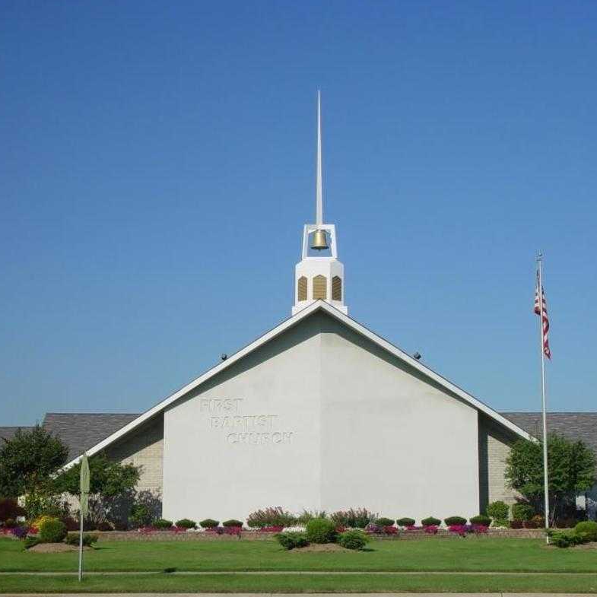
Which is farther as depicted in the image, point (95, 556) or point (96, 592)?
point (95, 556)

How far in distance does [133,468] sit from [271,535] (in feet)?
27.4

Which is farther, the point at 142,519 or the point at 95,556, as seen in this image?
the point at 142,519

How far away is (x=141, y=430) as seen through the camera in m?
44.7

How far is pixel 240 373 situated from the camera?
43.2 meters

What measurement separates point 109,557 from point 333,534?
677cm

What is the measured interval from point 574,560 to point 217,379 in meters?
18.5

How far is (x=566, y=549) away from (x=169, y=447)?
1710cm

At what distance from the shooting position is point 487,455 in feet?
146

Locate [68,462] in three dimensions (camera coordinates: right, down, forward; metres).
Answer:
(-9.68, 6.92, 44.09)

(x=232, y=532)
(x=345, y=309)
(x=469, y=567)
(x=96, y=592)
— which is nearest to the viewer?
(x=96, y=592)

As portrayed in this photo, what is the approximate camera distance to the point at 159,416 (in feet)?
146

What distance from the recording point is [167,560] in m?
28.9

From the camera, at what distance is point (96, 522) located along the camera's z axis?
42.8m

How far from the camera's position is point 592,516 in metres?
46.6

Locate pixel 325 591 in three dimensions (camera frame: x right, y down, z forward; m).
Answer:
(0.56, 6.04, 21.58)

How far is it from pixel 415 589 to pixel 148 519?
23644 millimetres

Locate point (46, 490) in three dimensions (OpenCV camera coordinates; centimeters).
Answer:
(-1013, 772, 4196)

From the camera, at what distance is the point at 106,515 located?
144 feet

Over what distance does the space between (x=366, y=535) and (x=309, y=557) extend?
5133 mm

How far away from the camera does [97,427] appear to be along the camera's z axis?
51585mm

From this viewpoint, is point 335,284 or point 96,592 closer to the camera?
point 96,592

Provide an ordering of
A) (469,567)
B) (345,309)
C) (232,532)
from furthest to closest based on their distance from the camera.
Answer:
(345,309) → (232,532) → (469,567)
